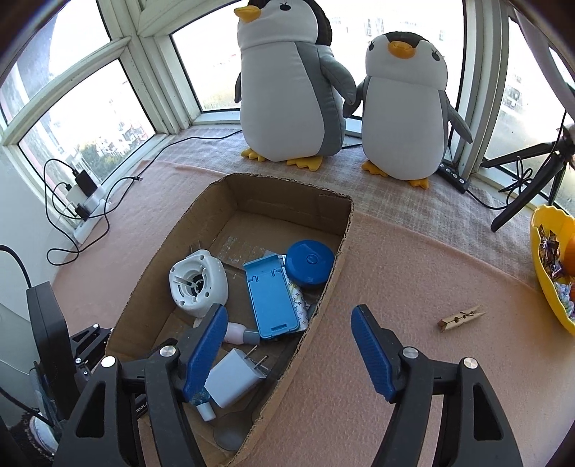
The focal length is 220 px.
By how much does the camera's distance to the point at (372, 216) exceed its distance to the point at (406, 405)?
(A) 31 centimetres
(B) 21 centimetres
B

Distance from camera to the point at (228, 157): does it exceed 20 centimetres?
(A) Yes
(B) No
A

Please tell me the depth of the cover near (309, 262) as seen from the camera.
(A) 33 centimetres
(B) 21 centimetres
B

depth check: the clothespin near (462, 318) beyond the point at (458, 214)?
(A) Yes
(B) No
B

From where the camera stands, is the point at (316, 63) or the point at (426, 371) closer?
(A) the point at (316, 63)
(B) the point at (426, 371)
B

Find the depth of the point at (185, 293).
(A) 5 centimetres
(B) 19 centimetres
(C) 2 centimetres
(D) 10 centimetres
B

